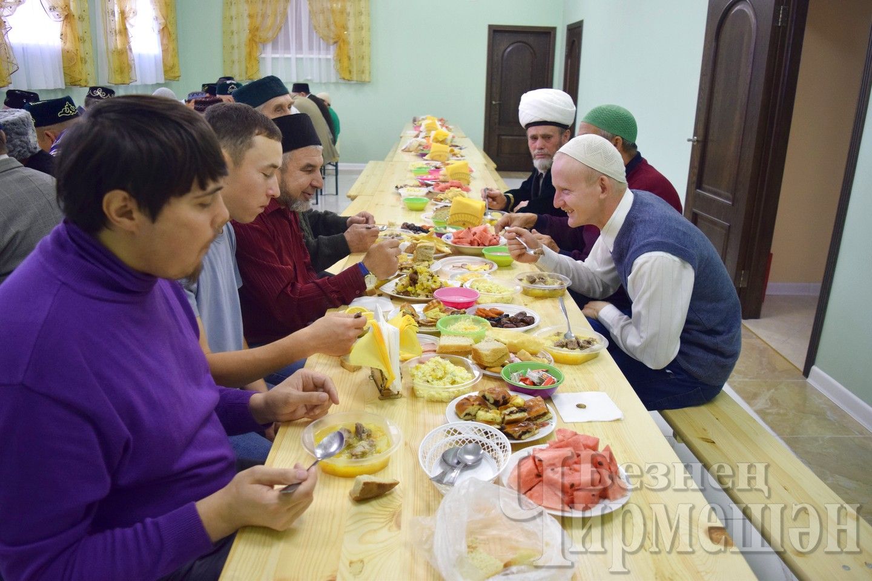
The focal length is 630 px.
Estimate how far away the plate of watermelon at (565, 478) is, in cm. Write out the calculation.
Edge pixels: (502, 479), (626, 479)
Real size ~ 23.1 cm
Size in pixels = 626 - 502 = 124 px
Depth = focal length * real size / size in pixels = 630 * 23.1 / 124 = 117.4 cm
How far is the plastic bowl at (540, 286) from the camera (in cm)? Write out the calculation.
Edge pixels: (518, 282), (570, 282)
Real size ~ 19.2 cm
Size in pixels = 570 - 518 = 52 px
Depth = focal length * real size / size in pixels = 630 * 19.2 / 52 = 232.6 cm
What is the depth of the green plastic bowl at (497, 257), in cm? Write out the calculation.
Edge pixels: (483, 256), (511, 256)
Real size ~ 12.5 cm
Size in pixels = 511 - 483 = 28 px
Depth = focal length * real size / size in pixels = 630 * 12.5 / 28 = 281.2 cm
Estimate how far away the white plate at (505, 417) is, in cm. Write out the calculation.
Edge pixels: (450, 402), (555, 426)
Real size ~ 24.5 cm
Size in pixels = sqrt((555 - 450)**2 + (426 - 402)**2) = 108 px
Depth = focal length * real size / size in pixels = 630 * 24.5 / 108 = 142.9 cm
